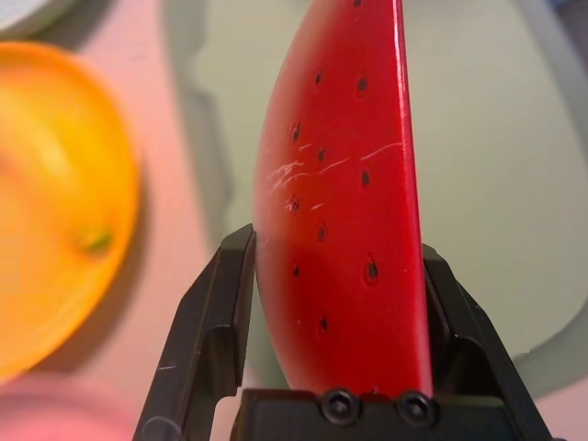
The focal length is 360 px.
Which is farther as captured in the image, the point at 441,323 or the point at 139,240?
the point at 139,240

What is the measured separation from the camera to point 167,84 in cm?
22.1

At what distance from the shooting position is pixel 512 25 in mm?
197

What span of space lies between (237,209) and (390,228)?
0.134 metres

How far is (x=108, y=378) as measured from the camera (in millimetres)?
190

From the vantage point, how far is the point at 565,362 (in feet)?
0.533

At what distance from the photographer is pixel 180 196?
0.672ft

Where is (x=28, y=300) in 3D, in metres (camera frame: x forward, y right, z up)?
(0.195, -0.143, -0.042)

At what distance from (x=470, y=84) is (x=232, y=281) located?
0.572ft

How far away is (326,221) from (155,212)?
136mm

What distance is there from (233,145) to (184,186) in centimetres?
3.7

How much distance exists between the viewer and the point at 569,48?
0.621 ft

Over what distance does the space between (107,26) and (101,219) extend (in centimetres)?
13.2

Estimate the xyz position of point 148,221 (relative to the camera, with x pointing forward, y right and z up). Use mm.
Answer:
(202, -81, 0)

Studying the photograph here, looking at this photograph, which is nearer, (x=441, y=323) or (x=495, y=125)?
(x=441, y=323)

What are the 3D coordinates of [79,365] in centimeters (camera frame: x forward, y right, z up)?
(19.3, -11.5, -7.7)

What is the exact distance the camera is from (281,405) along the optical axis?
0.062 metres

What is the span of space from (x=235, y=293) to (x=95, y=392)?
153mm

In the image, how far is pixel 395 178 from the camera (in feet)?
0.254

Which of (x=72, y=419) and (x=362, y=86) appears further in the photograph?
(x=72, y=419)

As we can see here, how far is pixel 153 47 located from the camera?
226mm
